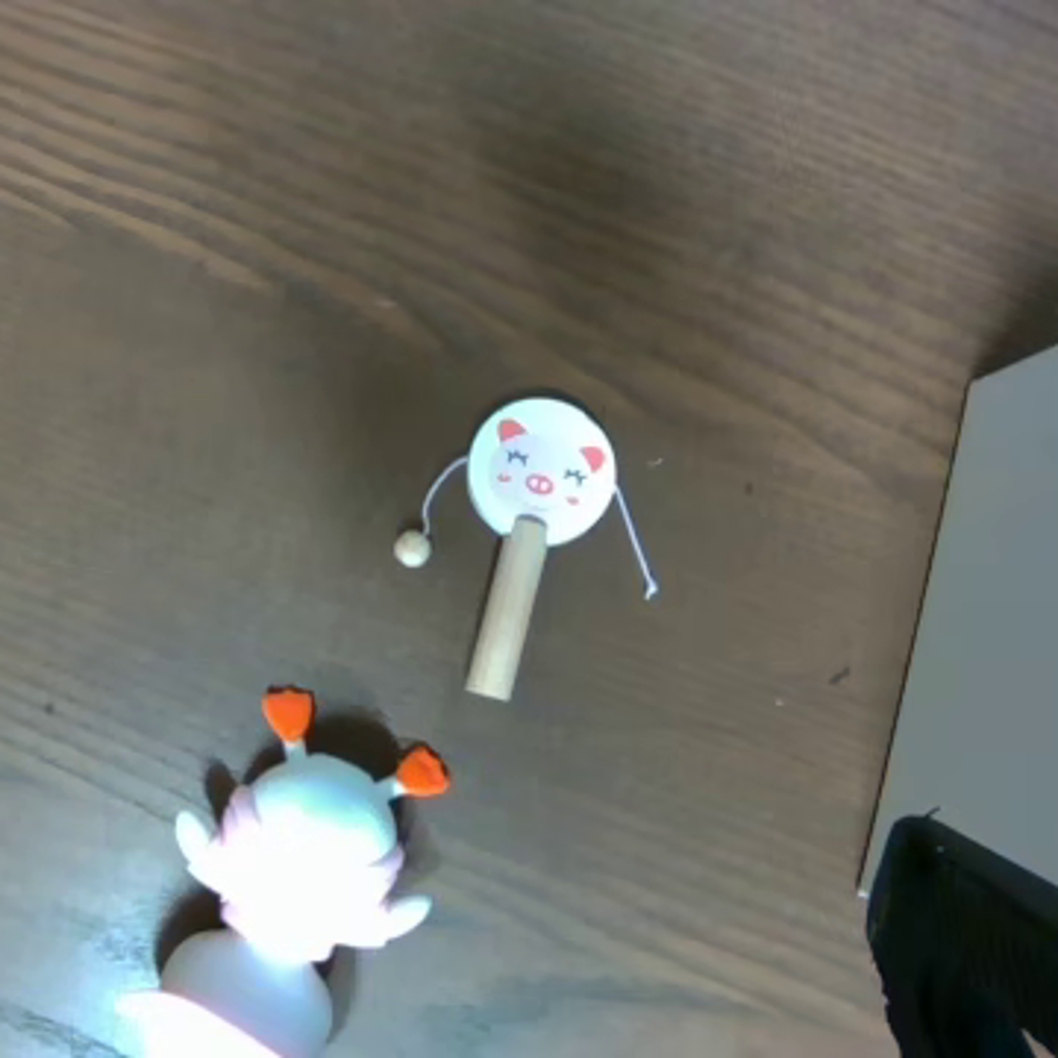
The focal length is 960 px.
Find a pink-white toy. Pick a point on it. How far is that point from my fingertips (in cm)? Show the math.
Where the fingertips would meet: pixel (395, 868), depth ≈ 9.5 cm
Pink-white toy: pixel (301, 853), depth ≈ 26.9 cm
Forward = object depth - fingertip depth = 26.9 - 9.5 = 17.4 cm
Right of the fingertips ≈ -2.8 cm
Down from the fingertips ≈ 5.7 cm
Straight-line distance = √(forward² + right² + down²) = √(17.4² + (-2.8)² + 5.7²) = 18.5 cm
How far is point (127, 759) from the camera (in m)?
0.312
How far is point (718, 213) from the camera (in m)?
0.348
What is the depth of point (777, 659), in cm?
32.9
